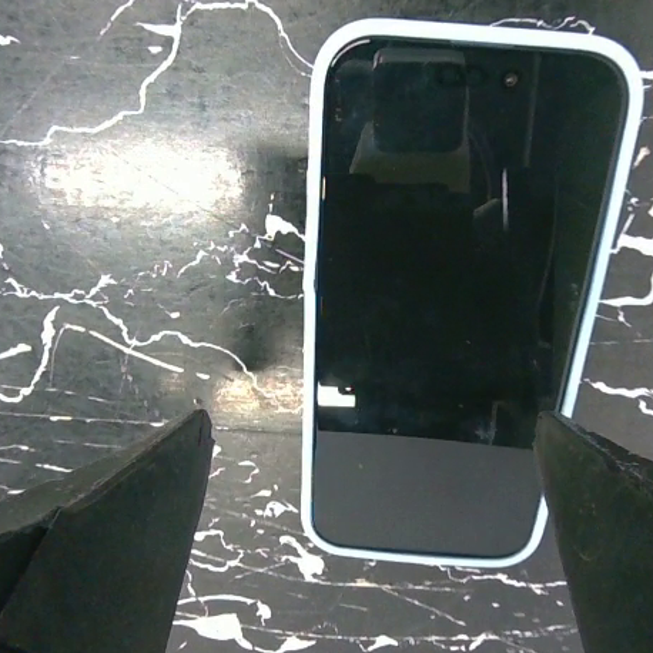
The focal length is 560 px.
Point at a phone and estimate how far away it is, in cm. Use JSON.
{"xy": [472, 148], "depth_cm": 13.2}
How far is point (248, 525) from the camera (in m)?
0.19
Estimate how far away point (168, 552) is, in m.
0.12
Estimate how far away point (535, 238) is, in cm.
14.0
